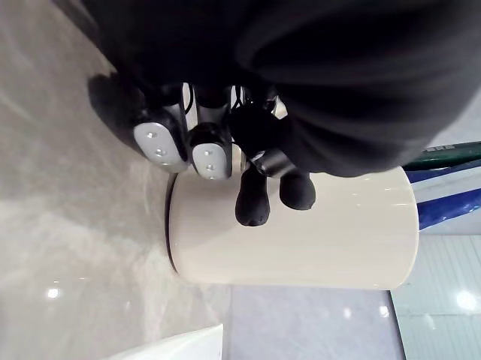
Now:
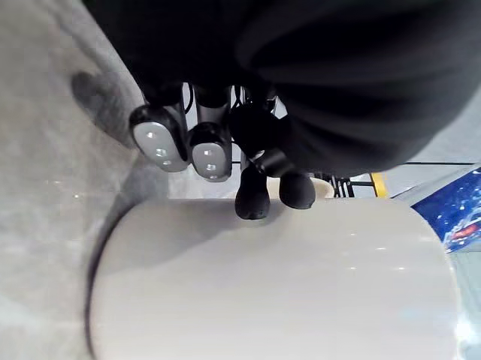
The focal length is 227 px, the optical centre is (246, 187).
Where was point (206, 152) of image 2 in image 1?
on the gripper
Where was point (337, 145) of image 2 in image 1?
on the gripper
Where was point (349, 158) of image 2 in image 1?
on the gripper
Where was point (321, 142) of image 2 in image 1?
on the gripper
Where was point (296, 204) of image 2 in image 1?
on the gripper
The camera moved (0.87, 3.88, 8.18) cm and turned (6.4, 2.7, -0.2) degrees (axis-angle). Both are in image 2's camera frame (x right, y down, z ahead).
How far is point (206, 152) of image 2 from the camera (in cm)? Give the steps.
In image 1: it moves with the camera, so can't triangulate
Estimated depth ≈ 9.7 cm
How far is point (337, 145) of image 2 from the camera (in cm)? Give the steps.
In image 1: it moves with the camera, so can't triangulate
Estimated depth ≈ 7.0 cm
